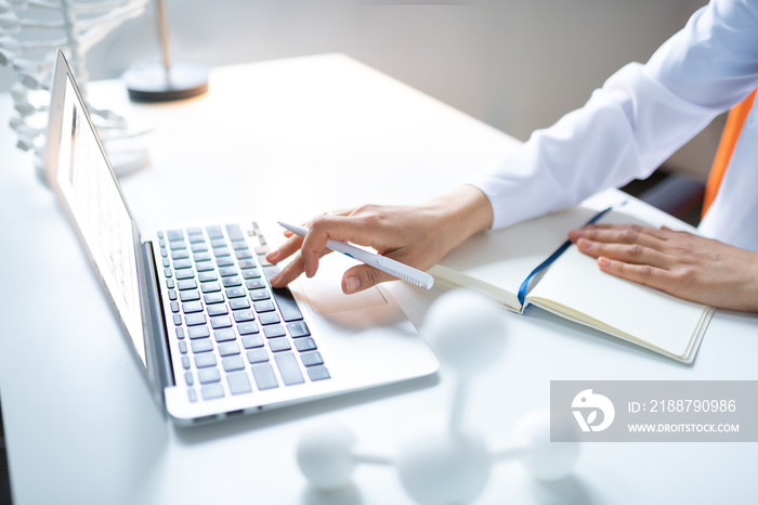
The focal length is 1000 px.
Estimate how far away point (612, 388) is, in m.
0.808
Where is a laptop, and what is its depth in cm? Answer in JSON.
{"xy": [220, 295], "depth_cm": 87.4}
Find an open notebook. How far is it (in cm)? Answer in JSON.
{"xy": [579, 277], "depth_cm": 92.0}
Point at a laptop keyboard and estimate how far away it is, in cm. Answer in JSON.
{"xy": [234, 316], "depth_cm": 84.3}
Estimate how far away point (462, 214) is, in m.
0.979
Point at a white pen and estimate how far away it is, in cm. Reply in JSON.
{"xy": [373, 260], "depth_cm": 88.5}
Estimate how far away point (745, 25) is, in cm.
106.4
